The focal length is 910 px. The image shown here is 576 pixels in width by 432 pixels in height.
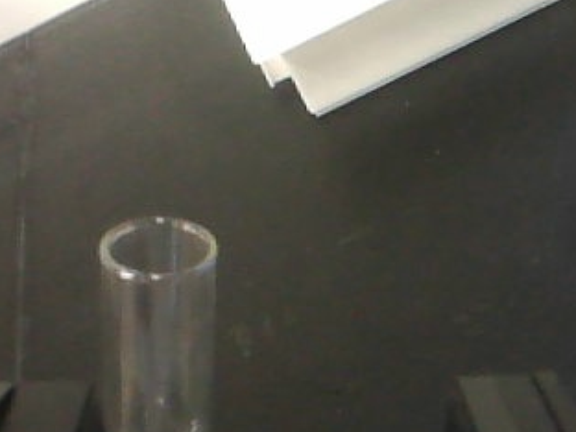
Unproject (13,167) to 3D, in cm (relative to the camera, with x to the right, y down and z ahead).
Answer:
(-15.5, -2.7, 50.9)

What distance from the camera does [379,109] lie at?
41.3 centimetres

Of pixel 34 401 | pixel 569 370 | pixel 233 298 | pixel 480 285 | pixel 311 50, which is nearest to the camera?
pixel 34 401

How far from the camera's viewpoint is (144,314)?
0.447 feet

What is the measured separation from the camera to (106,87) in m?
0.535

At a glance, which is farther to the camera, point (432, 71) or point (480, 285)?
point (432, 71)

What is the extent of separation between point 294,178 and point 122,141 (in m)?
0.125

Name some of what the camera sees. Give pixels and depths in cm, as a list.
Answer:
- test tube (159, 340): 13.8 cm

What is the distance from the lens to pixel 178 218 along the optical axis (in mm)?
414

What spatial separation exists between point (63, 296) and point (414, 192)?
0.163 meters

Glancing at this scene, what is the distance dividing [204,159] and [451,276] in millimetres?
159

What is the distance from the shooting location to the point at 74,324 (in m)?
0.388

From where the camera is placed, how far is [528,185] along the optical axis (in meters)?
0.342

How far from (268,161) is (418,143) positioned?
0.237 ft

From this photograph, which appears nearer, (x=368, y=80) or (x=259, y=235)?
(x=259, y=235)

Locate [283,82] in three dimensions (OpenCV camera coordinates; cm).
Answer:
(-0.3, -6.8, 46.1)

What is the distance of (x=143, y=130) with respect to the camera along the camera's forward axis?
0.483m

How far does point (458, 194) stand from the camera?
35.3cm
